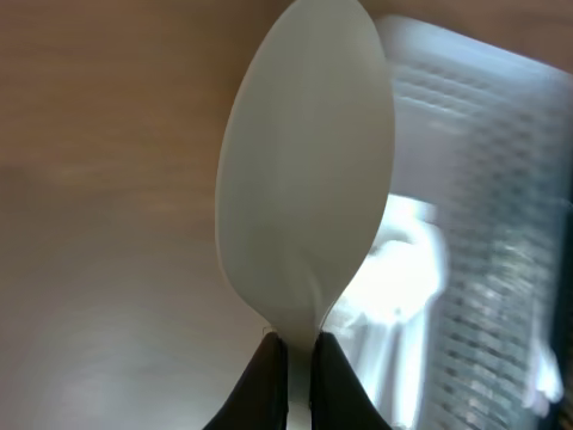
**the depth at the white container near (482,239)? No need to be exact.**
About 13 inches from the camera.

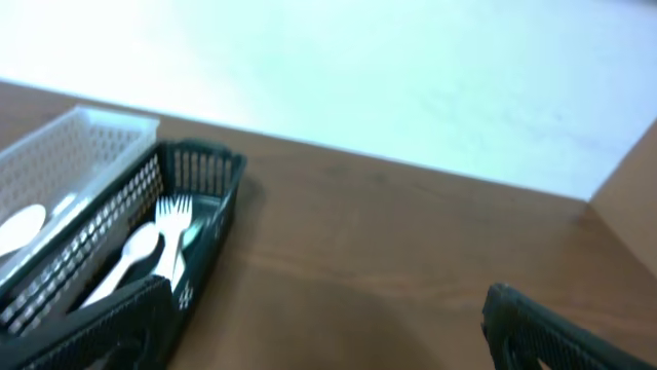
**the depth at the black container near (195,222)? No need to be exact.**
About 18 inches from the camera.

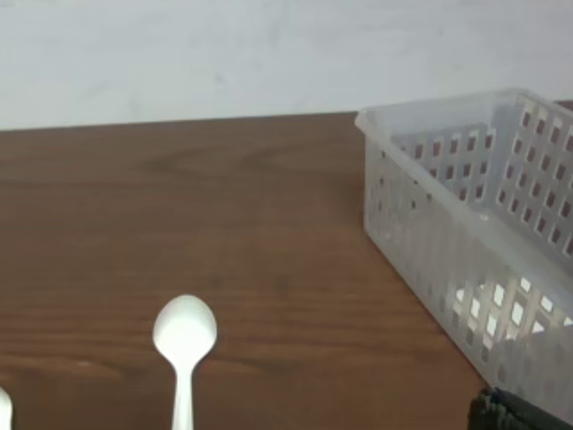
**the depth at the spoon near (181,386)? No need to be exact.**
About 12 inches from the camera.

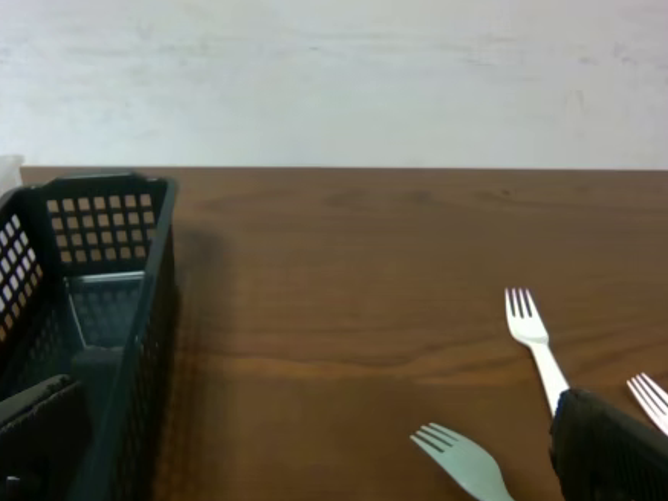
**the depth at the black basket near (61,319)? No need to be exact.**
About 15 inches from the camera.

